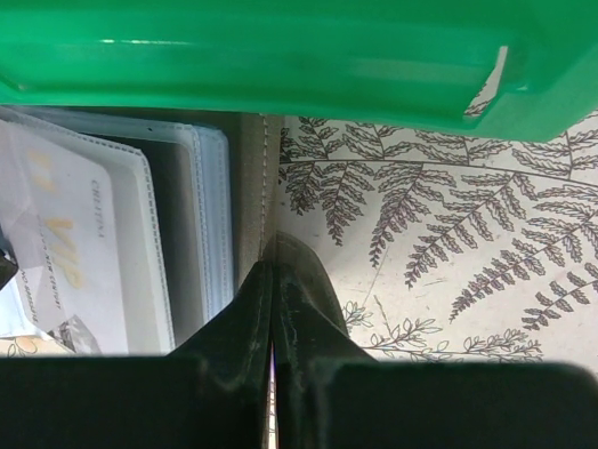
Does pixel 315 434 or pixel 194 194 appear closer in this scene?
pixel 315 434

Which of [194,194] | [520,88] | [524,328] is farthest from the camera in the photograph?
[524,328]

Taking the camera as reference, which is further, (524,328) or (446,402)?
(524,328)

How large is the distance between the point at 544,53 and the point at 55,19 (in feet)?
0.245

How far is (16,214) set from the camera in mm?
148

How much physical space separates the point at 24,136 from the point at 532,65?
123mm

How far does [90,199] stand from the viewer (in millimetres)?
135

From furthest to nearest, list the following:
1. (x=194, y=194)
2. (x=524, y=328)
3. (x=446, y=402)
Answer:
(x=524, y=328) > (x=194, y=194) > (x=446, y=402)

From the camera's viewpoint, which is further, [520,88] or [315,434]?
[520,88]

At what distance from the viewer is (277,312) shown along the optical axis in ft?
0.343

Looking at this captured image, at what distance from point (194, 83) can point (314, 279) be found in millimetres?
72

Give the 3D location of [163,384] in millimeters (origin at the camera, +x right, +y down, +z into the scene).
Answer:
(-9, 11, 32)

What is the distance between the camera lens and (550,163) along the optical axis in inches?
4.93

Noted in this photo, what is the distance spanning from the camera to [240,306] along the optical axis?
0.349 ft

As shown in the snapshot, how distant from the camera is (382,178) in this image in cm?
13.4

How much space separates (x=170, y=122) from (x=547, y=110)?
3.32 inches

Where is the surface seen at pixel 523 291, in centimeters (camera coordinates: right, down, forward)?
(6.5, 2.0, 14.6)

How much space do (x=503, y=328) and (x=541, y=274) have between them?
2.2 cm

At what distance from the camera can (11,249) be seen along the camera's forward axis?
159mm

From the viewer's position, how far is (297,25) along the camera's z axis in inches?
2.96

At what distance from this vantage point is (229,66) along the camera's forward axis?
0.087 metres

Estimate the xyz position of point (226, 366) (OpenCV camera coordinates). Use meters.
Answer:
(-0.011, 0.022, 0.075)
